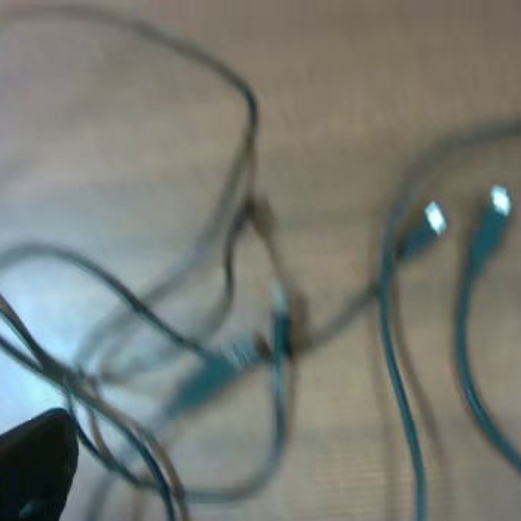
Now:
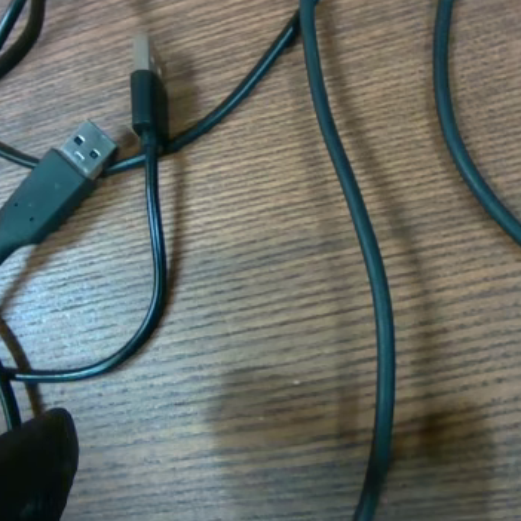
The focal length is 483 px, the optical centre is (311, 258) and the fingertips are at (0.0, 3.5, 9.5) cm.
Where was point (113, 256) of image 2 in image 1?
[246, 422]
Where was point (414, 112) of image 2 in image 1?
[443, 355]
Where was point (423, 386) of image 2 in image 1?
out of view
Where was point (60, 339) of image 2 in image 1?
[205, 473]
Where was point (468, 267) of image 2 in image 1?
[470, 457]
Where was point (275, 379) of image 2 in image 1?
[346, 515]
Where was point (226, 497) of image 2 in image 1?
out of view
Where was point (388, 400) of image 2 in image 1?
out of view
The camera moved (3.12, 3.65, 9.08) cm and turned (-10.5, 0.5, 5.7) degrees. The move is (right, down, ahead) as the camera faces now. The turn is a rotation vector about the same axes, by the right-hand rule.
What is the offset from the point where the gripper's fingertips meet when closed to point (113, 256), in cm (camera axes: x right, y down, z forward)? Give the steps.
Same point in image 1: (246, 422)
Lens distortion: small
Without the rotation = (246, 422) rotated by (10.5, -0.5, -5.7) degrees = (256, 334)
Disparity in x = 256 − 113 = 143 px
Pixels from centre = 256 − 311 = -55 px
Depth = (focal length × move right − pixels from centre × move ahead) ÷ disparity = (483 × 3.12 − (-55) × 9.08) ÷ 143 = (1506.96 − (-499.4)) ÷ 143 = 2006.36 ÷ 143 = 14.0 cm
Right of the camera = (x − centre x) × depth ÷ focal length = (113 − 311) × 14.0 ÷ 483 = -5.7 cm
Down from the camera = (y − centre y) × depth ÷ focal length = (256 − 258) × 14.0 ÷ 483 = -0.1 cm
Offset = (right, down, depth) − fingertips = (-5.7, -0.1, 14.0) − (0.0, 3.5, 9.5) = (-5.7, -3.6, 4.5) cm
Between the fingers? no
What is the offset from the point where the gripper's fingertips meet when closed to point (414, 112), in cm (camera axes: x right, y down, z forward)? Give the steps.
Same point in image 1: (443, 355)
Lens distortion: small
Without the rotation = (443, 355) rotated by (10.5, -0.5, -5.7) degrees = (441, 252)
Disparity in y = 252 − 112 = 140 px
Pixels from centre = 252 − 258 = -6 px
Depth = (focal length × move down − pixels from centre × move ahead) ÷ disparity = (483 × 3.65 − (-6) × 9.08) ÷ 140 = (1762.95 − (-54.48)) ÷ 140 = 1817.43 ÷ 140 = 13.0 cm
Right of the camera = (x − centre x) × depth ÷ focal length = (414 − 311) × 13.0 ÷ 483 = 2.8 cm
Down from the camera = (y − centre y) × depth ÷ focal length = (112 − 258) × 13.0 ÷ 483 = -3.9 cm
Offset = (right, down, depth) − fingertips = (2.8, -3.9, 13.0) − (0.0, 3.5, 9.5) = (2.8, -7.4, 3.5) cm
Between the fingers? no
